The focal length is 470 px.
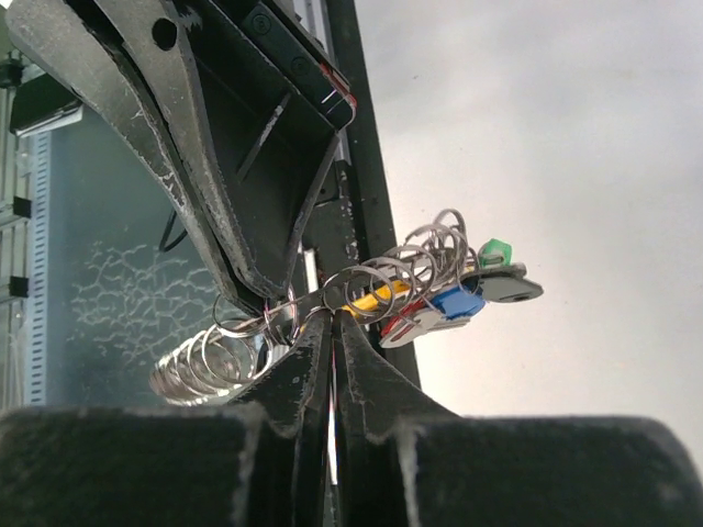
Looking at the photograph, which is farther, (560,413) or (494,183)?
(494,183)

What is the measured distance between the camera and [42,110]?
2.281ft

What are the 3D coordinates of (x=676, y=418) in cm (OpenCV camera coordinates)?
(24.4, 11.7, 35.9)

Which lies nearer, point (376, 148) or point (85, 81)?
point (85, 81)

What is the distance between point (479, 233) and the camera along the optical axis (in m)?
0.439

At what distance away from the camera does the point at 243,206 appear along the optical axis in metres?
0.132

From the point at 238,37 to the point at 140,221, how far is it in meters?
0.503

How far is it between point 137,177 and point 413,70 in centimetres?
37.8

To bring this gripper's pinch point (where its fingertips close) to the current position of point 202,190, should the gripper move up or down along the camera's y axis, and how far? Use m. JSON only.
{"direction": "up", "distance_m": 0.037}

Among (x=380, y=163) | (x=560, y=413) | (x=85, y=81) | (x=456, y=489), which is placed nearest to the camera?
(x=456, y=489)

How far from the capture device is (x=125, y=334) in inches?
22.58

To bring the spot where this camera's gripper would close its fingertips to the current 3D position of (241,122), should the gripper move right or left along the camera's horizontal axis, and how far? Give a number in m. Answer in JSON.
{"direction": "left", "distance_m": 0.030}

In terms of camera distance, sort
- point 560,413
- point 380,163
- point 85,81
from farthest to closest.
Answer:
1. point 380,163
2. point 560,413
3. point 85,81

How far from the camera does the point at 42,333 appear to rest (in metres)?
0.632

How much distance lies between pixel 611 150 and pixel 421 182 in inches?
6.55

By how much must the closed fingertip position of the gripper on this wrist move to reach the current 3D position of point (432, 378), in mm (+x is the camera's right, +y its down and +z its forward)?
(80, 87, 282)

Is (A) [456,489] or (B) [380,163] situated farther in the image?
(B) [380,163]

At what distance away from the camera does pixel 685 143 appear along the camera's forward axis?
1.277ft

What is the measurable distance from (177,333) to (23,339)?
10.98 inches

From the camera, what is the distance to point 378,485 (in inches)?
1.67

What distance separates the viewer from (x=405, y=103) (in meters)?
0.492

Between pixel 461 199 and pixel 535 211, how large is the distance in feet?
0.218

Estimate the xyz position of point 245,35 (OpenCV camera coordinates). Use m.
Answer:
(-0.035, -0.076, 0.155)

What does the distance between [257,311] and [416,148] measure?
1.274 feet

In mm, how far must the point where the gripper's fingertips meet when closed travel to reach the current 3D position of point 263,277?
35

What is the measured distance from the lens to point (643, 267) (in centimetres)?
38.5

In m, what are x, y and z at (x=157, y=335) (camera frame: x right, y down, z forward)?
(-0.231, 0.086, 0.554)
